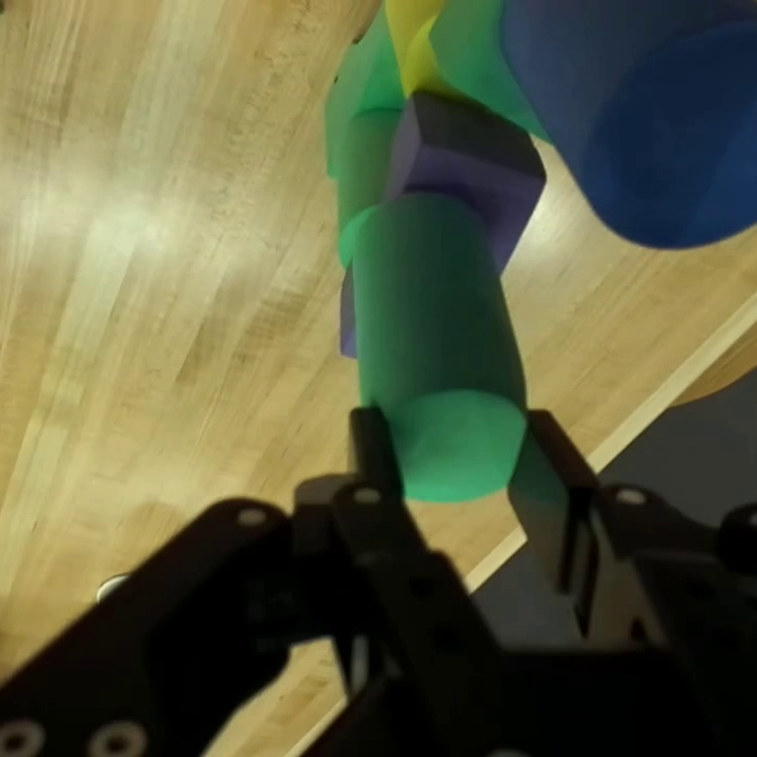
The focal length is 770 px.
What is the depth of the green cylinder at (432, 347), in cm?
16.7
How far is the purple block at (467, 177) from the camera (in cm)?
21.6
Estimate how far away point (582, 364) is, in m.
0.499
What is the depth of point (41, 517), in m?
0.599
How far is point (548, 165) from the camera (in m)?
0.412
